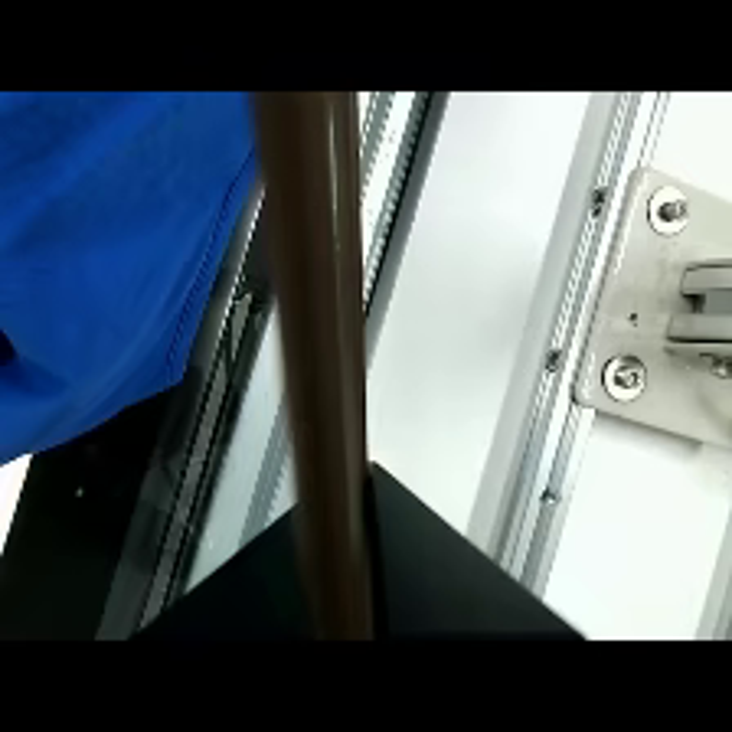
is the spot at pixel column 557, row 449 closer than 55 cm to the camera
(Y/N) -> Y
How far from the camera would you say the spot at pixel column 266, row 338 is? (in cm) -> About 28.9 cm
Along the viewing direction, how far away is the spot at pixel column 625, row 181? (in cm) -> About 31.3 cm
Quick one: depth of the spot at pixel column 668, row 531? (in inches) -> About 13.5 in
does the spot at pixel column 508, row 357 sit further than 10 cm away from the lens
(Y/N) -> Y
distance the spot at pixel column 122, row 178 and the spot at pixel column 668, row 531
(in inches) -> About 10.5 in
